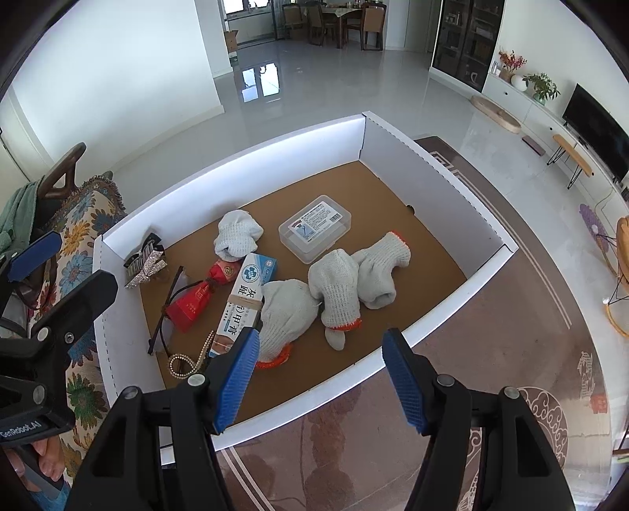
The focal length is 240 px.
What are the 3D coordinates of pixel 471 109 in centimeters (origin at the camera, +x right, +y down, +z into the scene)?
(144.4, -151.3, 156.9)

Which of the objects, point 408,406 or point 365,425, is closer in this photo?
point 408,406

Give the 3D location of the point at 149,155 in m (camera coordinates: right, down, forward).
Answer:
(-1.186, -0.807, 1.253)

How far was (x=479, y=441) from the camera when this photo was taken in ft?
0.628

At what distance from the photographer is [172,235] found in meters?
0.303

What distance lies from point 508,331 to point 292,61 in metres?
3.202

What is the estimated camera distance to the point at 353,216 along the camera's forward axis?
33.0cm

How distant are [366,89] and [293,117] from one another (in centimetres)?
82.6

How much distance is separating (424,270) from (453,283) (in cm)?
4.4

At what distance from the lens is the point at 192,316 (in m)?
0.250

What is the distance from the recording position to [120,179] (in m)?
1.170

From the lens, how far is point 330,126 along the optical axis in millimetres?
296

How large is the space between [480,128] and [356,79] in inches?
47.15

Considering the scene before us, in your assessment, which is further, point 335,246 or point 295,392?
point 335,246

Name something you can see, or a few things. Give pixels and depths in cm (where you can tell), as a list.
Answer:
- carton [245,302]: 25.5 cm
- clear case [314,228]

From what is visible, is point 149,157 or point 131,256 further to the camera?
point 149,157

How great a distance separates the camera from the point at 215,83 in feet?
5.978

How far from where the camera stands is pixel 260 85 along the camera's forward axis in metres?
1.692
